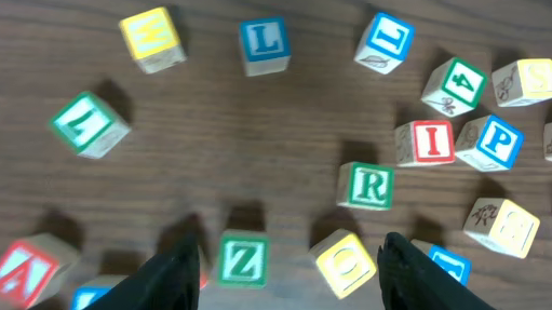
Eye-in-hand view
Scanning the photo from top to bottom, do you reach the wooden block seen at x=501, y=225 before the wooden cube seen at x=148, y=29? no
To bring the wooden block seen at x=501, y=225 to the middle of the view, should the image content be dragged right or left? left
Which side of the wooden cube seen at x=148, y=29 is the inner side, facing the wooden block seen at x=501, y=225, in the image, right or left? right
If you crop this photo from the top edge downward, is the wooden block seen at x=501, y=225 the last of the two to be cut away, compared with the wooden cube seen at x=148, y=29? yes
